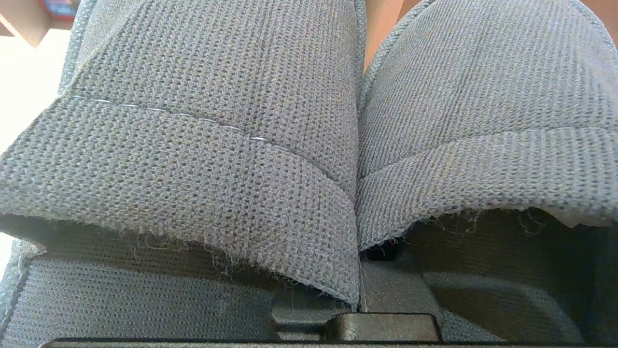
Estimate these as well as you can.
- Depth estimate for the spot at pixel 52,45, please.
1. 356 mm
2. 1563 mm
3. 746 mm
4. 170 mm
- 3
